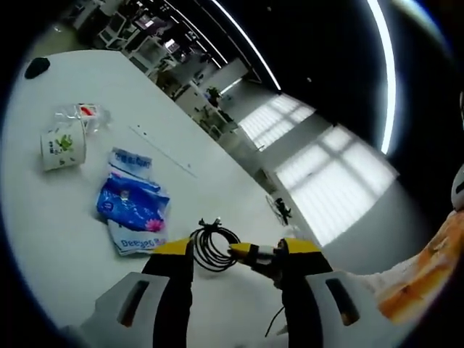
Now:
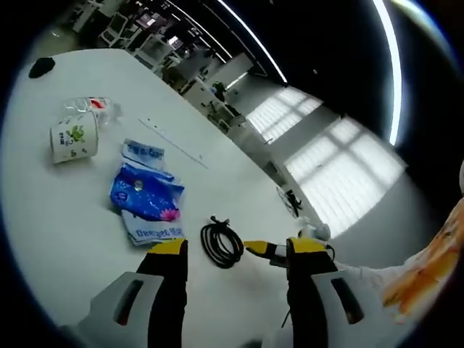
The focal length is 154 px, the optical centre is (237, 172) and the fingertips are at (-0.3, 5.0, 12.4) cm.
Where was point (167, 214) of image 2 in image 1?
[152, 224]
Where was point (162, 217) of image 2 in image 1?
[146, 228]
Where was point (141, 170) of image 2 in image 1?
[127, 179]
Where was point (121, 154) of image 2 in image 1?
[109, 163]
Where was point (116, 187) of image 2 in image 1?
[103, 197]
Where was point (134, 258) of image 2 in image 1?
[120, 268]
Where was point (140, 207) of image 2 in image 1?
[125, 217]
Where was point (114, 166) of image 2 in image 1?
[101, 175]
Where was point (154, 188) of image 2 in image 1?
[139, 199]
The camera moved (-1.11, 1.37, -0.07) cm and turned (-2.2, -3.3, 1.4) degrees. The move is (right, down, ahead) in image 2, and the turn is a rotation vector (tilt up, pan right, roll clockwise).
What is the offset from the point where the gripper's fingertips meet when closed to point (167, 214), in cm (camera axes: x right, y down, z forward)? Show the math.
Match in image 1: (152, 224)
Lens distortion: too large to triangulate
Estimated depth ≈ 24.1 cm
Right of the camera ≈ -12.1 cm
Down from the camera ≈ 7.2 cm
Offset = (right, down, depth) - fingertips = (-12.1, 7.2, 24.1) - (-0.3, 5.0, 12.4) = (-11.8, 2.2, 11.7) cm
Is that point where the fingertips would close? no
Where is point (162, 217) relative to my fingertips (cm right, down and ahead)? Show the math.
Match in image 1: (146, 228)
Lens distortion: too large to triangulate
Estimated depth ≈ 22.8 cm
Right of the camera ≈ -12.6 cm
Down from the camera ≈ 7.6 cm
Offset = (right, down, depth) - fingertips = (-12.6, 7.6, 22.8) - (-0.3, 5.0, 12.4) = (-12.3, 2.6, 10.4) cm
Is that point where the fingertips would close? no
